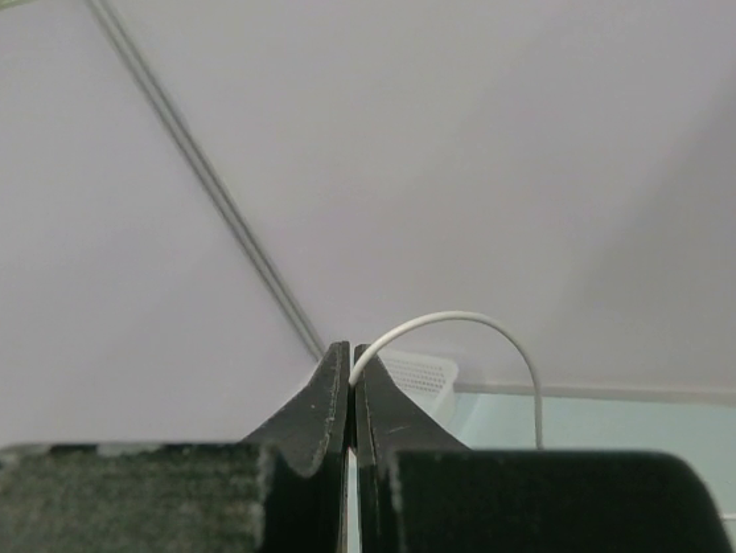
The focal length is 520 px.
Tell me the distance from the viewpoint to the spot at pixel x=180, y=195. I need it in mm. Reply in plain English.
Relative to the camera, the spot at pixel x=180, y=195 sits at a depth of 971 mm.
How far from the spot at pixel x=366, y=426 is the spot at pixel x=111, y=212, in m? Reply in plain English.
The estimated distance from the spot at pixel x=366, y=426 to the spot at pixel x=111, y=212 is 0.899 m.
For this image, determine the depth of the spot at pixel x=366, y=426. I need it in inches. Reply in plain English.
From the lens, the spot at pixel x=366, y=426 is about 3.4 in away.
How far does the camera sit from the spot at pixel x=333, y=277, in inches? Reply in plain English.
The spot at pixel x=333, y=277 appears at a camera distance of 40.9 in.
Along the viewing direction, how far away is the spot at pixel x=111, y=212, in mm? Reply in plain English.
Looking through the camera, the spot at pixel x=111, y=212 is about 863 mm away.
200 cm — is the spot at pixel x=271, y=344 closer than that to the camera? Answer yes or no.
Yes
